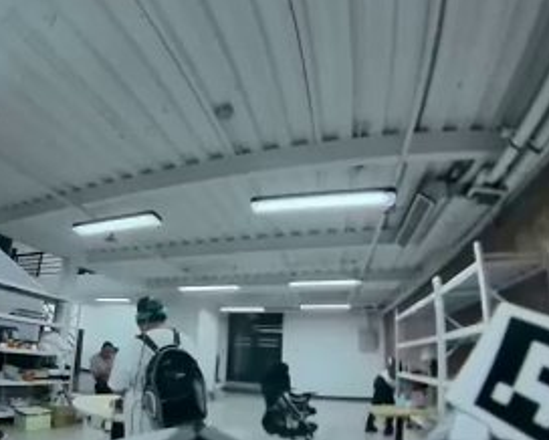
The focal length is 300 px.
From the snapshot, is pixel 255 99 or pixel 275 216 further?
pixel 275 216

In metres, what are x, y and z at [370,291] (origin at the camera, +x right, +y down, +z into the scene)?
(1.592, 1.120, 4.988)

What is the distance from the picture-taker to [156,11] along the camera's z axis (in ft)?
4.512

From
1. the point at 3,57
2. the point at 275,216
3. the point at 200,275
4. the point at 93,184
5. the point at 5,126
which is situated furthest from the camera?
the point at 200,275

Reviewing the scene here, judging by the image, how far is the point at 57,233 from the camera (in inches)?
134.97

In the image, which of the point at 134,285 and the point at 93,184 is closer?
the point at 93,184

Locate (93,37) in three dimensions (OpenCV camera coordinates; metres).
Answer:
(-0.919, -1.079, 1.415)

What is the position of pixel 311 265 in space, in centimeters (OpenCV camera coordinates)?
(57.6, 67.5, 468.7)

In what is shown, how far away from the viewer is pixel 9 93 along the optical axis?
155.0 centimetres

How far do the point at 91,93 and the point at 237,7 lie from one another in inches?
43.12

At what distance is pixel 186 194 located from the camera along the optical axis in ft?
10.137

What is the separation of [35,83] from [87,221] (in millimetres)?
1969

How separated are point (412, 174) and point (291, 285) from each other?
239.6 cm

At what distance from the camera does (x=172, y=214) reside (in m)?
3.501

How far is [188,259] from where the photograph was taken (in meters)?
4.225

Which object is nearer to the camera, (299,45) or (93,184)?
(299,45)

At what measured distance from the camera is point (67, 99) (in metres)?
1.758

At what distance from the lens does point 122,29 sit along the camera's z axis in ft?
4.655

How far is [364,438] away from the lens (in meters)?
3.522

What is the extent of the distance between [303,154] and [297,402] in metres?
2.467

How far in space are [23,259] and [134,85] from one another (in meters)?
5.285

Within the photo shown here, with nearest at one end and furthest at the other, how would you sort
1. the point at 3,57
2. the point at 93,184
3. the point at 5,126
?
1. the point at 3,57
2. the point at 5,126
3. the point at 93,184

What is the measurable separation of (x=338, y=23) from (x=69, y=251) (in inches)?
169.86
